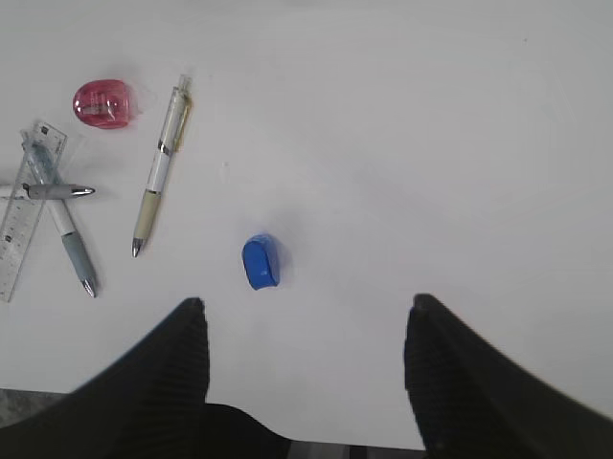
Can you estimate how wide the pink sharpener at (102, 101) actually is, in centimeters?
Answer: 4.2
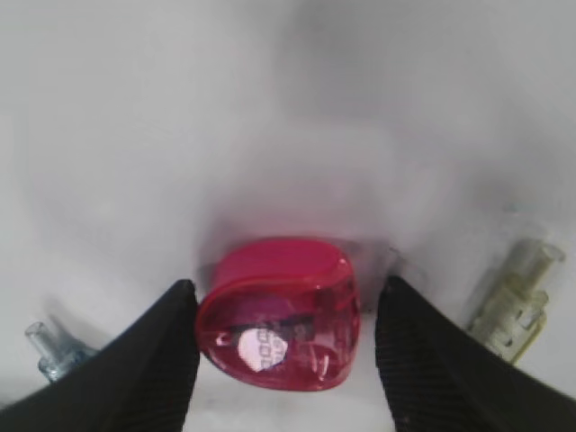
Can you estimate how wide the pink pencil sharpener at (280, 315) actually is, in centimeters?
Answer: 4.0
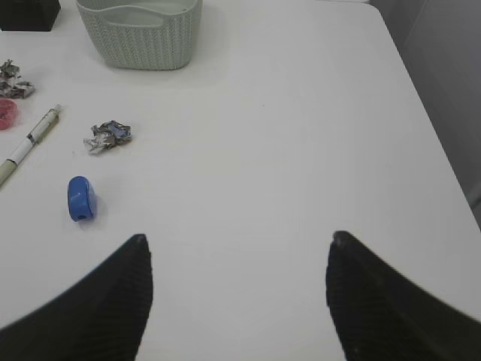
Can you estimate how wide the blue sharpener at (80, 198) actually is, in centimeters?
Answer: 2.8
